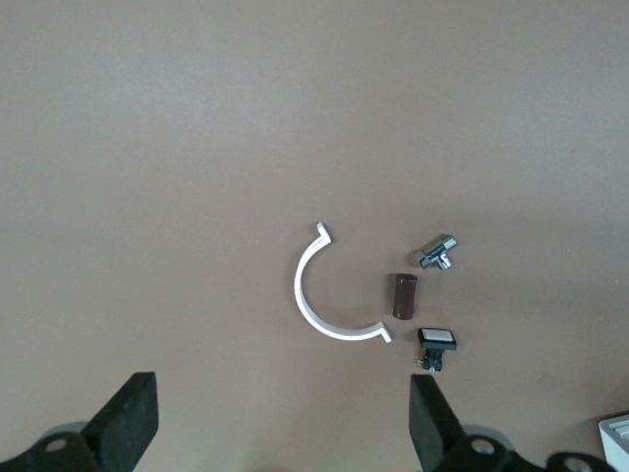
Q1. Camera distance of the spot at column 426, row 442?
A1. 132 mm.

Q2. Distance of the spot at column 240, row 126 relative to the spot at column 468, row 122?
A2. 312 mm.

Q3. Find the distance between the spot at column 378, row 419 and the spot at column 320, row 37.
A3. 572 mm.

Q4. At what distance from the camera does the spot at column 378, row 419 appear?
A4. 678 mm.

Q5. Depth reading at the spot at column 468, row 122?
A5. 581 mm.

